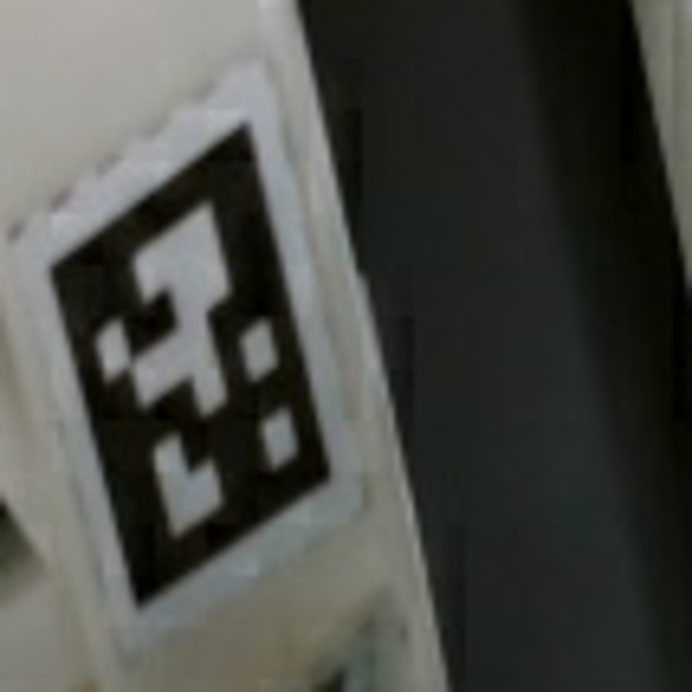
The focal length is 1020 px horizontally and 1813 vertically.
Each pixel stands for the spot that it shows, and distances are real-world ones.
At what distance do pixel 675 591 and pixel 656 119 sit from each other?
0.165 feet

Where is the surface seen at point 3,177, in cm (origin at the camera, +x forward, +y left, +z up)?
(9.3, 3.2, 0.9)

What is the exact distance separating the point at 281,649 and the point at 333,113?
0.10 metres

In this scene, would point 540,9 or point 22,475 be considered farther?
point 540,9

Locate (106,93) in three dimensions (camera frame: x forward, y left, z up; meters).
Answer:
(0.093, 0.022, 0.013)

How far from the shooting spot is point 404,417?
0.19 metres

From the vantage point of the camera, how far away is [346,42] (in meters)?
0.18

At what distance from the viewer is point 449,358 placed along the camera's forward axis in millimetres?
192

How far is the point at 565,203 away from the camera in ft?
0.62

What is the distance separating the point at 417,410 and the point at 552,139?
0.04 m

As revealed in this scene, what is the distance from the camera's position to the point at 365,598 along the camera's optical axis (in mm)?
98

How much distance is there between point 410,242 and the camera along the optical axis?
18.9cm

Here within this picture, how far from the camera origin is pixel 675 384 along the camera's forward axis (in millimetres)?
194

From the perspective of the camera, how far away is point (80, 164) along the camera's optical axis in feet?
0.30

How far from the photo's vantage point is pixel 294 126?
93 mm

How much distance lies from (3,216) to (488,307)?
114 mm

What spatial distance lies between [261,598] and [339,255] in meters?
0.02

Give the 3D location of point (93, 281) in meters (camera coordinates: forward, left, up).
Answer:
(0.094, 0.024, 0.003)

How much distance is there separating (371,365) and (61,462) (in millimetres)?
30

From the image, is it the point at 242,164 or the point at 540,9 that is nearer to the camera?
the point at 242,164

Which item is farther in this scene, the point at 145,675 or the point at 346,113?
the point at 346,113
